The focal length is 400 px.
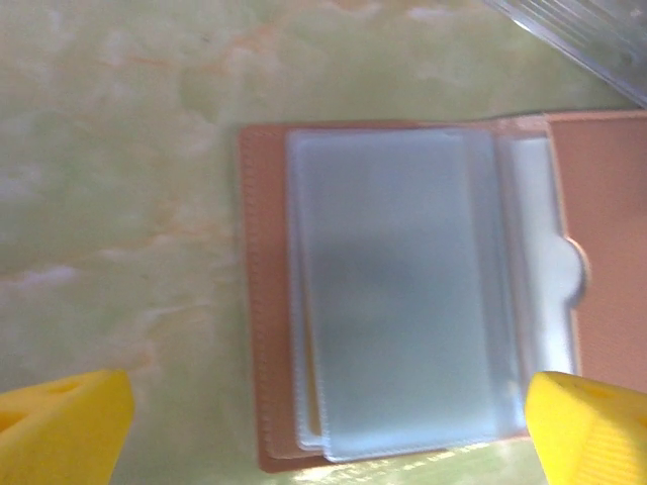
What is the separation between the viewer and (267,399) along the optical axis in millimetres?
123

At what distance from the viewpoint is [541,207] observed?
12.8cm

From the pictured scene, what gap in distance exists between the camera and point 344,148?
0.420 ft

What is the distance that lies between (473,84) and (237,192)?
9.0 centimetres

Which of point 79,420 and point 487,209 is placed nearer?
point 79,420

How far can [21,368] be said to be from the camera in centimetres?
11.8

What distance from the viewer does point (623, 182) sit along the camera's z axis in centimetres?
13.6

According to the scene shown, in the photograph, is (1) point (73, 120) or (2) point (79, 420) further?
(1) point (73, 120)

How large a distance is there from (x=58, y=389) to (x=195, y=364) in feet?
0.153

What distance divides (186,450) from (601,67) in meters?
0.193

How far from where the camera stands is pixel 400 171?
0.127 metres

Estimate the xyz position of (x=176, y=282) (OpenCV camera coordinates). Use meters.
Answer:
(-0.046, 0.013, 0.124)

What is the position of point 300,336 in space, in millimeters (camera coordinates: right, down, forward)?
(-7, 30, 125)

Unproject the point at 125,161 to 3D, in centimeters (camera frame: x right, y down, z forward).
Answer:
(-6.3, -2.6, 12.5)

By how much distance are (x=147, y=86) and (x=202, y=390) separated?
0.324 ft

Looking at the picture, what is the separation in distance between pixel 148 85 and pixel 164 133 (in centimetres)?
1.7

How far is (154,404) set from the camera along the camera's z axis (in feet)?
0.394

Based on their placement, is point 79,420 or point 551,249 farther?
point 551,249

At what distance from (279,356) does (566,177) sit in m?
0.111

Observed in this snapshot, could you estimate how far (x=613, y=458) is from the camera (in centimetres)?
6.6

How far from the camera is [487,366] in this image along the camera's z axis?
123mm
